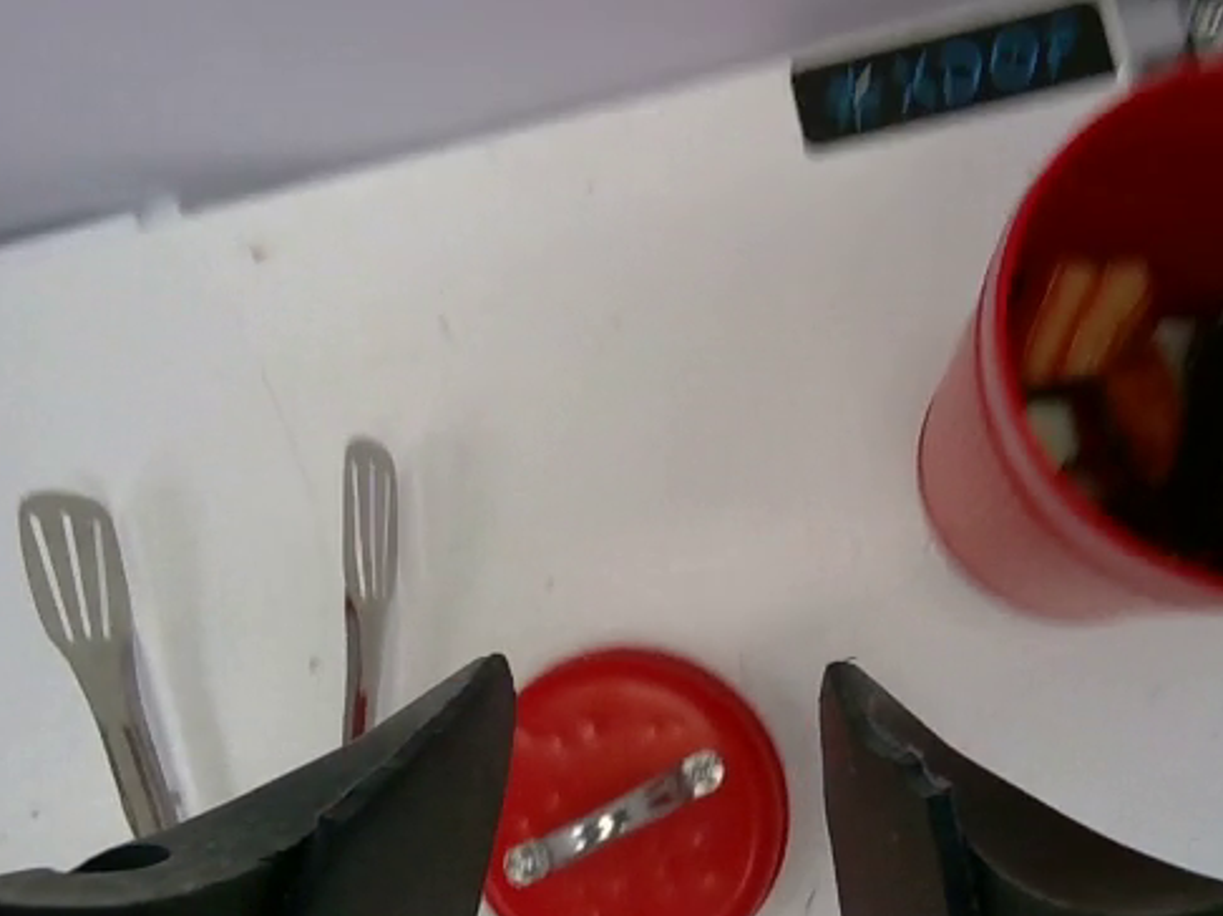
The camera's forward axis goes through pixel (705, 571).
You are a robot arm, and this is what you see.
**Question:** Relative to the camera, where is the food? Axes are x right, y down, z forward; units are m.
**Answer:** (0.127, -0.046, 0.275)

**Question:** Where is the dark label located with respect to the camera? Answer as x, y, z in m, with axes x right, y down, z forward.
**Answer:** (0.089, -0.176, 0.347)

